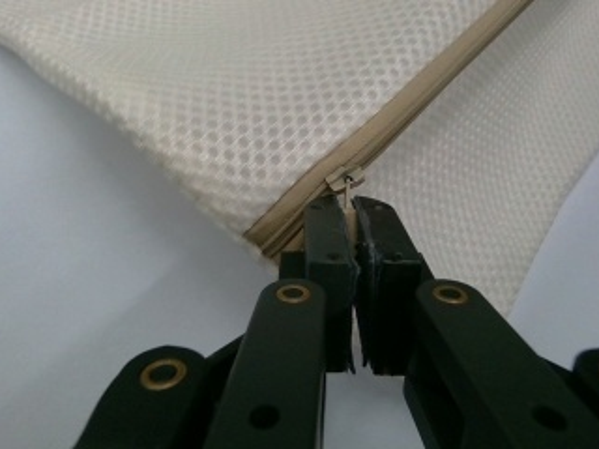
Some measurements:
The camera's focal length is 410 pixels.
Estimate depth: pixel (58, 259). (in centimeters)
13.1 centimeters
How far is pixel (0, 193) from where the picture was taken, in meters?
0.138 meters
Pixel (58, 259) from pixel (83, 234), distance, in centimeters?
1.1 centimeters
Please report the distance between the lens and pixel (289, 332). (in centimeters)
6.4 centimeters
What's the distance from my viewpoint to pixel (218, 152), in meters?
0.109 meters
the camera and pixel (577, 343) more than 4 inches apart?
yes
